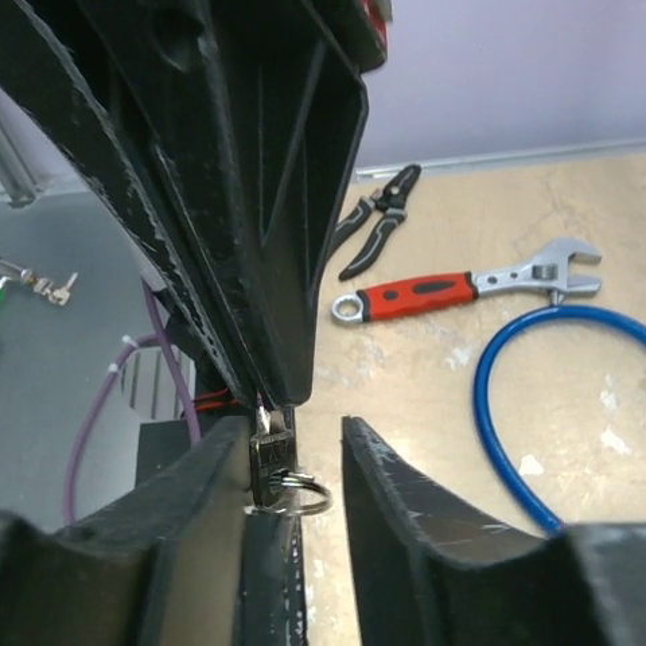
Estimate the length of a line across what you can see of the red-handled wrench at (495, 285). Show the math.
Actual span ≈ 24.6 cm
Opposite edges: (348, 323), (599, 260)
Span in pixels = √((599 - 348)² + (323 - 260)²) = 259 px
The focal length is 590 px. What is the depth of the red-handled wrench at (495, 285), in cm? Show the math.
Depth = focal length · actual span / span in pixels = 590 · 24.6 / 259 = 56.0 cm
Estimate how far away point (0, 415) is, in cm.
51.3
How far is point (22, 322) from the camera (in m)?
0.571
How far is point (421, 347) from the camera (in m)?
0.518
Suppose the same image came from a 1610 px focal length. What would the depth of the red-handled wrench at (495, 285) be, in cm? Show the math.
Depth = focal length · actual span / span in pixels = 1610 · 24.6 / 259 = 152.9 cm
